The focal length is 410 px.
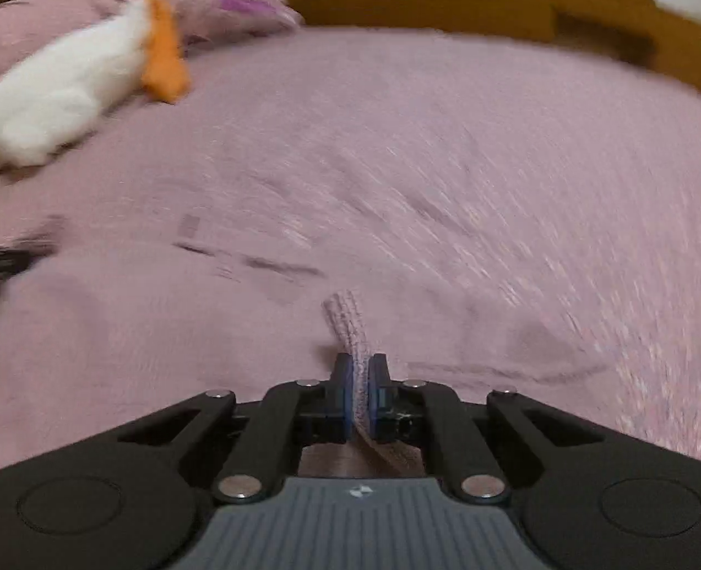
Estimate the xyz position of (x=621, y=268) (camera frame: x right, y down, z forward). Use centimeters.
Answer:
(21.0, -1.0, 26.9)

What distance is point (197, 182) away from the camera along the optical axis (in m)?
0.399

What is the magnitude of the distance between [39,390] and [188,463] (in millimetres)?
204

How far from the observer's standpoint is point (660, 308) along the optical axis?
23.3cm

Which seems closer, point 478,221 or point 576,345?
point 576,345

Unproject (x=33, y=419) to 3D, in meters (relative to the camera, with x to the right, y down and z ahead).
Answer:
(-0.181, 0.080, 0.173)

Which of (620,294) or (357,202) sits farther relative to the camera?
(357,202)

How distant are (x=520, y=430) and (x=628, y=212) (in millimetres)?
363

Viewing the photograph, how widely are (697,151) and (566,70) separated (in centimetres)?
49.8

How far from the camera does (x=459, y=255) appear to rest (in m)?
0.288

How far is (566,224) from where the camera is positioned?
31.7 cm

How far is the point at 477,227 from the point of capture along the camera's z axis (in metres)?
0.317

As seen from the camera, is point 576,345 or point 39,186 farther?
point 39,186

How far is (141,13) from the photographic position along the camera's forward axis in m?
0.643

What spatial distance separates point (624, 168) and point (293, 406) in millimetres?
492

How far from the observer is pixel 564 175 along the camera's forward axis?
0.387m

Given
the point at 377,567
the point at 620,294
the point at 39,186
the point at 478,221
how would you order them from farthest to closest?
the point at 39,186 > the point at 478,221 > the point at 620,294 > the point at 377,567

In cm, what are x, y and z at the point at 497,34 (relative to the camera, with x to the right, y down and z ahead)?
(81.3, -138.9, 187.6)

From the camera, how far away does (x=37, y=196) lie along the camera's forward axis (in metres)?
0.414

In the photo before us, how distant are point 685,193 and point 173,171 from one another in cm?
60.4

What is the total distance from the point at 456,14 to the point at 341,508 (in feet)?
8.038

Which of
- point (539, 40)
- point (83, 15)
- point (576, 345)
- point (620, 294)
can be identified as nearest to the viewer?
point (576, 345)

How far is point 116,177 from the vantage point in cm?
42.8
